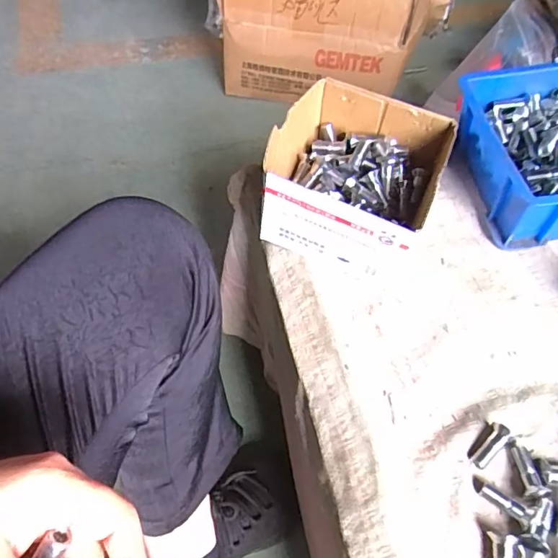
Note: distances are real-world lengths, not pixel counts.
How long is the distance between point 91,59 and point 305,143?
2.874 ft

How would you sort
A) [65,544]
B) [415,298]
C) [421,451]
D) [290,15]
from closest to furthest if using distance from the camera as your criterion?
1. [65,544]
2. [421,451]
3. [415,298]
4. [290,15]

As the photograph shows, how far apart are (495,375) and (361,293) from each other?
0.417 ft

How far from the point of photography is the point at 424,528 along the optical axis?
33.1 cm

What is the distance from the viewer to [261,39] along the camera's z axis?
3.106 ft

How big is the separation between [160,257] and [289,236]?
5.11 inches

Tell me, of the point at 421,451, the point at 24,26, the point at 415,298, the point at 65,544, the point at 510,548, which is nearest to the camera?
the point at 65,544

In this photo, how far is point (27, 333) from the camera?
12.84 inches

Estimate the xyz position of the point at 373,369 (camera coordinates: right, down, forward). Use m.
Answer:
(0.076, 0.072, 0.395)

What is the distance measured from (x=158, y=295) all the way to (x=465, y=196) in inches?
13.18

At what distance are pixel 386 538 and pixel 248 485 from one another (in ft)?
0.900

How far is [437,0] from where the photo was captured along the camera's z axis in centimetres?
111.1

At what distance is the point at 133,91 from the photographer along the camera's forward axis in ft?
3.491

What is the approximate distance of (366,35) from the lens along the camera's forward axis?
36.48 inches

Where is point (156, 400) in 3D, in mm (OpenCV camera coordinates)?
(-96, 95, 388)

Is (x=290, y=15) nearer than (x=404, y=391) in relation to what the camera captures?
No

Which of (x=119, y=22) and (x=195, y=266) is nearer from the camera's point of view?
(x=195, y=266)

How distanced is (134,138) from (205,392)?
745 millimetres

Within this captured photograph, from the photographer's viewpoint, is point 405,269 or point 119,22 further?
point 119,22

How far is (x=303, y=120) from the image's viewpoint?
0.469 metres

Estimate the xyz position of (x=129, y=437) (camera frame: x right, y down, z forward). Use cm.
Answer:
(-11.1, 11.8, 36.7)

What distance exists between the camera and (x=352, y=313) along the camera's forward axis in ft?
1.380

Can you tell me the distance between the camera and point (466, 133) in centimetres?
51.2
